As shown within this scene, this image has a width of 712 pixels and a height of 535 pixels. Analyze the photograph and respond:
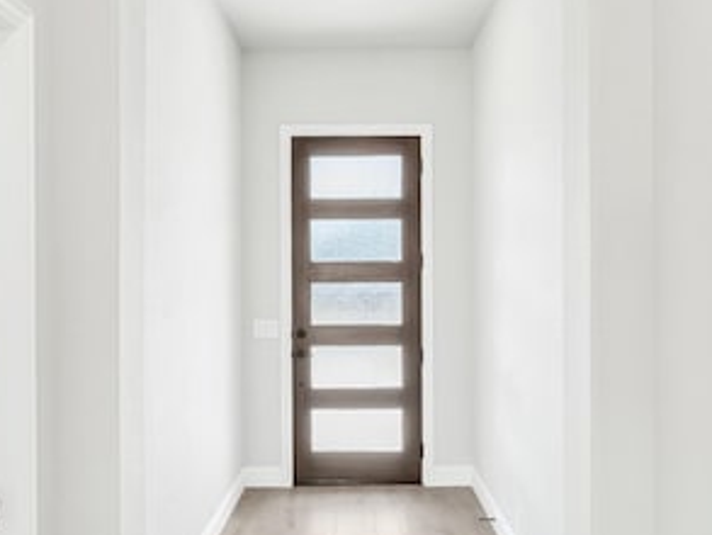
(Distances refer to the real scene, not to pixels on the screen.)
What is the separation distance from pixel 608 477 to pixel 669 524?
6.8 inches

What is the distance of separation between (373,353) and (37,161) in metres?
3.75

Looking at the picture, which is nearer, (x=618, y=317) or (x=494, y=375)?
(x=618, y=317)

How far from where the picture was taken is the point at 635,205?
2.11 meters

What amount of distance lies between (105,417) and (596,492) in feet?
4.00

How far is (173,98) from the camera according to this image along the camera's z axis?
3565mm

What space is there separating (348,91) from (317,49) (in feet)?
1.06

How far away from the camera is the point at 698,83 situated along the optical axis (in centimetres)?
183

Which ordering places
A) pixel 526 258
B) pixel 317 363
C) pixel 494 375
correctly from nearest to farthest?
pixel 526 258, pixel 494 375, pixel 317 363

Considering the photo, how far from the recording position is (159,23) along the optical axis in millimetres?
3287

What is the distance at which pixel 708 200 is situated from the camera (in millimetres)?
1785

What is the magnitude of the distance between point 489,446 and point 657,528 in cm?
279

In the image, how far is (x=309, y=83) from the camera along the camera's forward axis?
5.42 m

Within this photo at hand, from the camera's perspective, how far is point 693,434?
1.87 metres

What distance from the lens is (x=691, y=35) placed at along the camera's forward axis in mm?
1866

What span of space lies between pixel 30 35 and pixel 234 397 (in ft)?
11.3

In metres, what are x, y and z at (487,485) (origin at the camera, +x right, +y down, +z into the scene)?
(0.76, 1.25, 4.94)

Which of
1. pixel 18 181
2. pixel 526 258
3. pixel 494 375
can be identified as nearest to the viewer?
pixel 18 181

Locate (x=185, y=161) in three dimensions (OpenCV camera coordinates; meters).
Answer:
(-0.75, -0.47, 3.81)

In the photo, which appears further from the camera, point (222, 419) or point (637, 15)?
point (222, 419)

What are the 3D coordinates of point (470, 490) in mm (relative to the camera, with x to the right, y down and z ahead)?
(710, 1382, 5337)

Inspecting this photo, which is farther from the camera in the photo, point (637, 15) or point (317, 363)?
point (317, 363)

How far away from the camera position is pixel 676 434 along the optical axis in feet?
6.45
